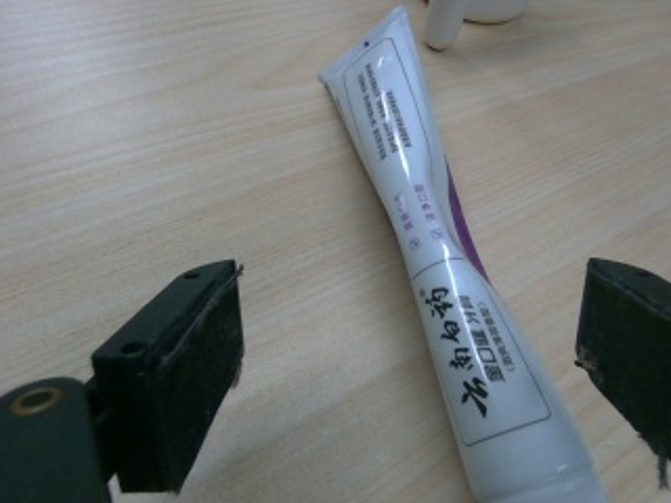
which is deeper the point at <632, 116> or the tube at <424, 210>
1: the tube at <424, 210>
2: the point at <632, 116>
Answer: 2
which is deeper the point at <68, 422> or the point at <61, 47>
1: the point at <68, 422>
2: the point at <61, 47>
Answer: 2
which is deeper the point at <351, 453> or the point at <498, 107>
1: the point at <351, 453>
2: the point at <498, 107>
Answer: 2
